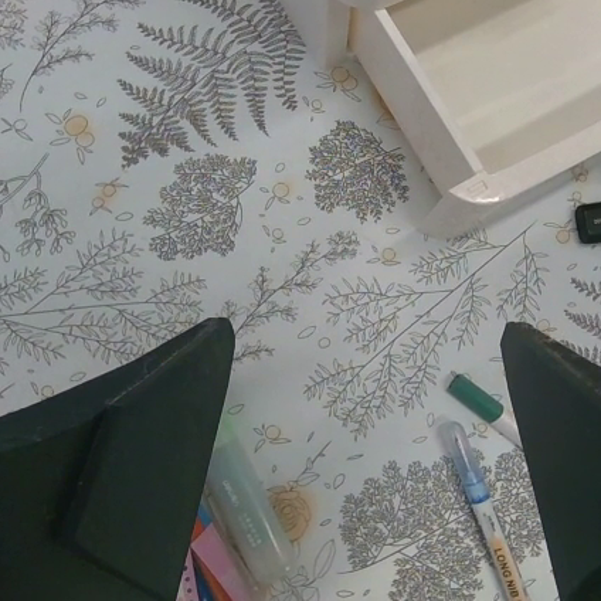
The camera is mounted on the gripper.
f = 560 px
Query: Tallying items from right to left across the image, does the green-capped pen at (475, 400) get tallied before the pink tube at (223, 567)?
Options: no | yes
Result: yes
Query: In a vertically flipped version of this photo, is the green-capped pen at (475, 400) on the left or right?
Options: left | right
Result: right
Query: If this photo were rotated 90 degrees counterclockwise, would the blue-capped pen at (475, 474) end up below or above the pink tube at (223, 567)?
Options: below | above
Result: above
